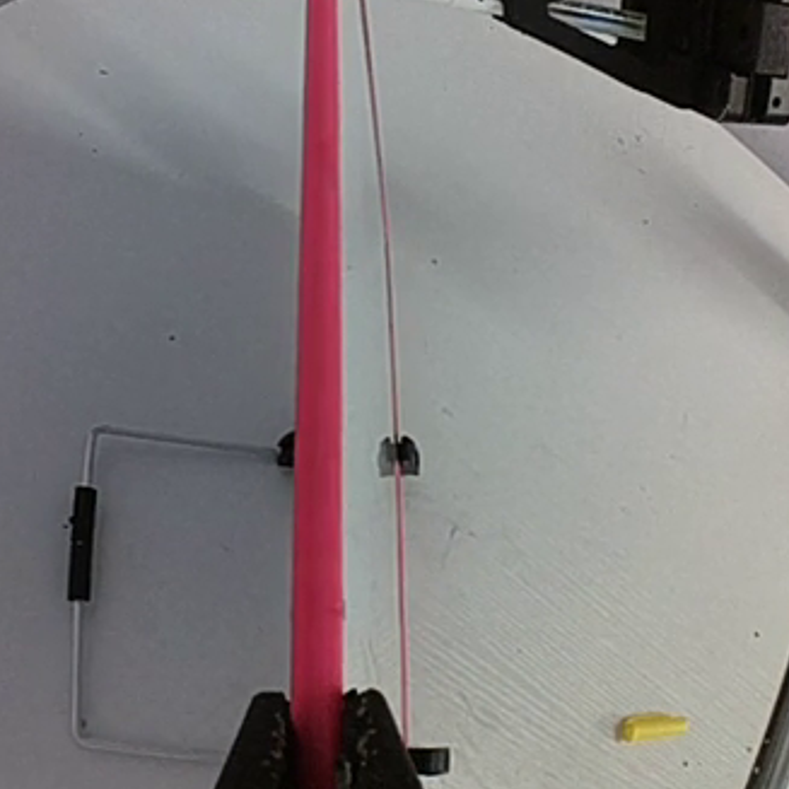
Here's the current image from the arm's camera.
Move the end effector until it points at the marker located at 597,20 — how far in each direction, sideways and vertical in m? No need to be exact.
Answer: right by 0.10 and up by 0.06
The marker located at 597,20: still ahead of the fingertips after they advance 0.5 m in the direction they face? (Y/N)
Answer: N.
